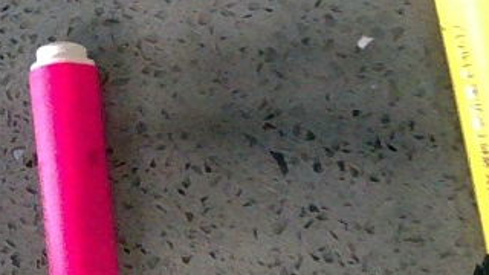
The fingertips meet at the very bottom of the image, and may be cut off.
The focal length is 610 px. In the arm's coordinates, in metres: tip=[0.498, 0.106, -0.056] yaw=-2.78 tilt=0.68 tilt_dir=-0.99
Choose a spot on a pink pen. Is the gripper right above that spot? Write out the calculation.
Pink pen: at (66, 104)
Where the gripper would land: (231, 249)
Gap right in the picture ≈ -0.035 m
Gap up in the picture ≈ 0.031 m
Picture right, in the arm's axes = (cos(yaw), sin(yaw)) = (cos(-2.78), sin(-2.78)) = (-0.935, -0.354)
Picture up, in the arm's axes = (-sin(yaw), cos(yaw)) = (0.354, -0.935)
Move = gap right * picture right + gap up * picture up = -0.035 * (-0.935, -0.354) + 0.031 * (0.354, -0.935) = (0.044, -0.017) m
New position = tip + move = (0.498, 0.106) + (0.044, -0.017) = (0.542, 0.089) m
Length of the move = sqrt(0.044^2 + (-0.017)^2) = 0.047 m
Lined up (within 0.02 m)? 0.047 >= 0.02, so no
